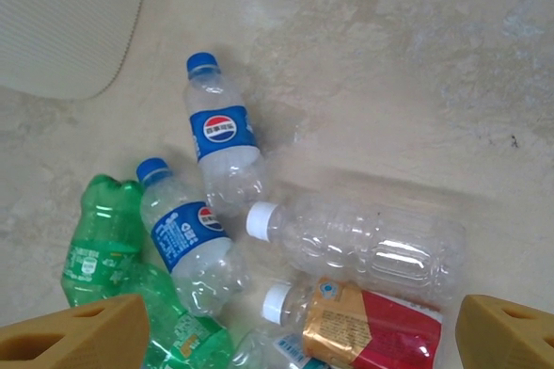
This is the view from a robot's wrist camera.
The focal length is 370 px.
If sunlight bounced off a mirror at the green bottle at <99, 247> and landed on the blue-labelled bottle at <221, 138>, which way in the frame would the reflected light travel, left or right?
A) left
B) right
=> B
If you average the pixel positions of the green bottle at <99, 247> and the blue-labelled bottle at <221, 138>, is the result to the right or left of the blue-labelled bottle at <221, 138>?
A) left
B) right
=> A
